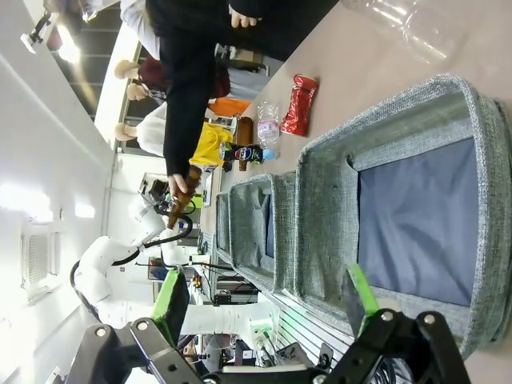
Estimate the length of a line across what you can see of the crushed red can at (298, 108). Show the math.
Real size ≈ 12.1 cm
Endpoints: (293, 134), (306, 76)
Size in pixels = √((306 − 293)² + (134 − 76)²) = 59 px
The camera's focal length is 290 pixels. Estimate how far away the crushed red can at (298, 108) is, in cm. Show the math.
Depth = focal length × real size ÷ size in pixels = 290 × 12.1 ÷ 59 = 59.5 cm
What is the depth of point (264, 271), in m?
0.67
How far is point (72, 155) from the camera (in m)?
3.35
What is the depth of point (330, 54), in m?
0.51
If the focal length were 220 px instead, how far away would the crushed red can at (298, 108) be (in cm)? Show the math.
Depth = focal length × real size ÷ size in pixels = 220 × 12.1 ÷ 59 = 45.1 cm
